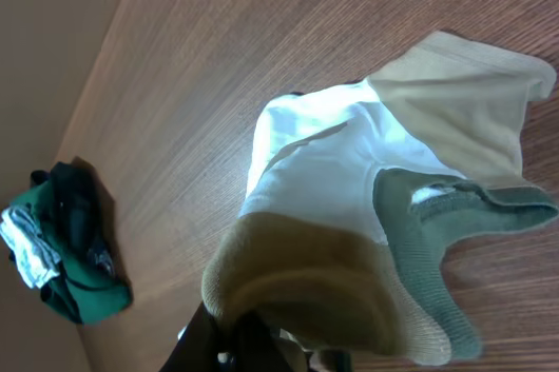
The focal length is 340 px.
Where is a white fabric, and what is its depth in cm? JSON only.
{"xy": [38, 258], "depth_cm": 57.9}
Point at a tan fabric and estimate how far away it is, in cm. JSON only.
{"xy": [458, 87], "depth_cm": 20.3}
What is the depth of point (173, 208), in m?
0.47
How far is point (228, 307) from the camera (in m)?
0.08
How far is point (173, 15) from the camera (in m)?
0.39
